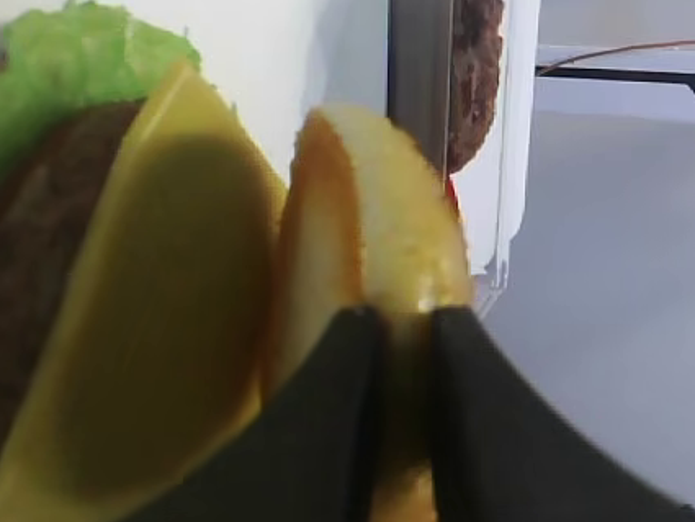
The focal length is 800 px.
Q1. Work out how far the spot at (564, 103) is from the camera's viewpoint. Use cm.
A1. 119.1 cm

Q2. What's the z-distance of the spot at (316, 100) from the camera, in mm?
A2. 303 mm

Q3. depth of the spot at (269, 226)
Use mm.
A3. 164 mm

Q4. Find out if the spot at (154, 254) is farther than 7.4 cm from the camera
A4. yes

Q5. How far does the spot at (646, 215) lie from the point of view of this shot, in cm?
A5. 170.5 cm

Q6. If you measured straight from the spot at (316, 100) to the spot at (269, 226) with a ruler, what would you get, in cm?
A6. 14.9 cm

